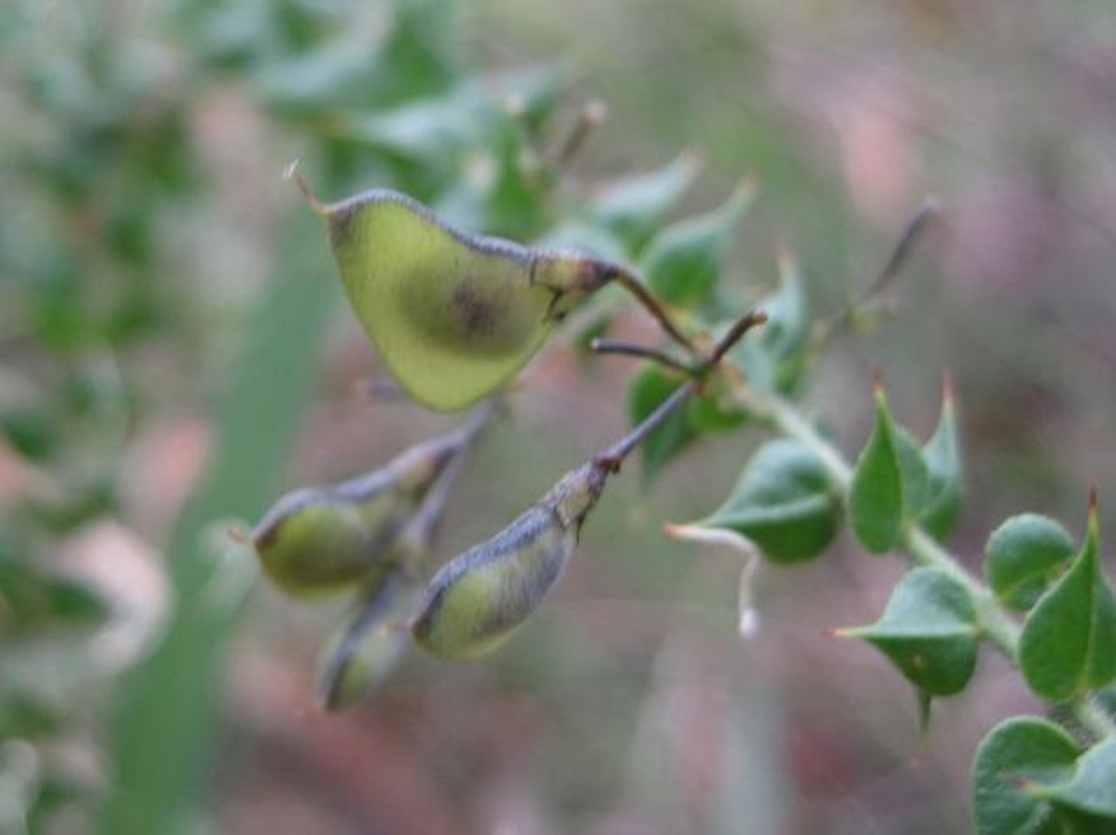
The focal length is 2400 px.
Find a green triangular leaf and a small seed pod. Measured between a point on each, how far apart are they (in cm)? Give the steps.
Green triangular leaf: at (877, 487), depth ≈ 9.0 cm
Small seed pod: at (449, 293), depth ≈ 8.5 cm
Difference in the image plane ≈ 1.7 cm
Depth difference = 9.0 - 8.5 = 0.5 cm
Distance = sqrt(difference in the image plane^2 + depth difference^2) = sqrt(1.7^2 + 0.5^2) = 1.8 cm
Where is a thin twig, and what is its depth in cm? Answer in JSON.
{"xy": [888, 269], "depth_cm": 10.1}
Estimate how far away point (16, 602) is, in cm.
13.4
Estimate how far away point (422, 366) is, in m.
0.086
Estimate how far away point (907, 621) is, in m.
0.084
